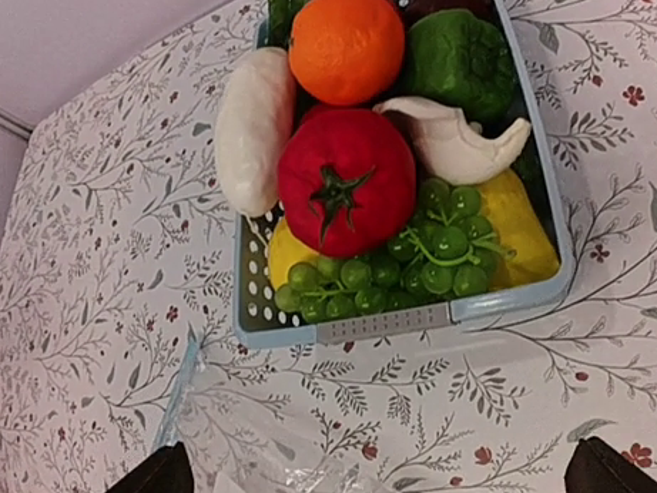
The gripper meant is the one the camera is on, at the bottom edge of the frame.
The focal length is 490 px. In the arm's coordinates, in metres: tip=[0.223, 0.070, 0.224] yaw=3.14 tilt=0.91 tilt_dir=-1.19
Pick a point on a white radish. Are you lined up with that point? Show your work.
White radish: pixel (254, 120)
Where the gripper would land if lowered vertically: (531, 424)
Gap right in the picture ≈ -0.129 m
Gap up in the picture ≈ 0.189 m
Picture right, in the arm's axes = (cos(yaw), sin(yaw)) = (cos(3.14), sin(3.14)) = (-1.000, 0.002)
Picture up, in the arm's axes = (-sin(yaw), cos(yaw)) = (-0.002, -1.000)
Move = gap right · picture right + gap up · picture up = -0.129 · (-1.000, 0.002) + 0.189 · (-0.002, -1.000) = (0.129, -0.189) m
New position = tip + move = (0.223, 0.070) + (0.129, -0.189) = (0.352, -0.119) m
Length of the move = √(0.129² + (-0.189)²) = 0.229 m
Lined up (within 0.02 m)? 0.229 ≥ 0.02, so no
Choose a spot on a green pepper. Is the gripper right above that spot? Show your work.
Green pepper: pixel (458, 53)
Where the gripper would land if lowered vertically: (531, 424)
Gap right in the picture ≈ 0.001 m
Gap up in the picture ≈ 0.206 m
Picture right, in the arm's axes = (cos(yaw), sin(yaw)) = (cos(3.14), sin(3.14)) = (-1.000, 0.002)
Picture up, in the arm's axes = (-sin(yaw), cos(yaw)) = (-0.002, -1.000)
Move = gap right · picture right + gap up · picture up = 0.001 · (-1.000, 0.002) + 0.206 · (-0.002, -1.000) = (-0.001, -0.206) m
New position = tip + move = (0.223, 0.070) + (-0.001, -0.206) = (0.222, -0.136) m
Length of the move = √((-0.001)² + (-0.206)²) = 0.206 m
Lined up (within 0.02 m)? 0.206 ≥ 0.02, so no
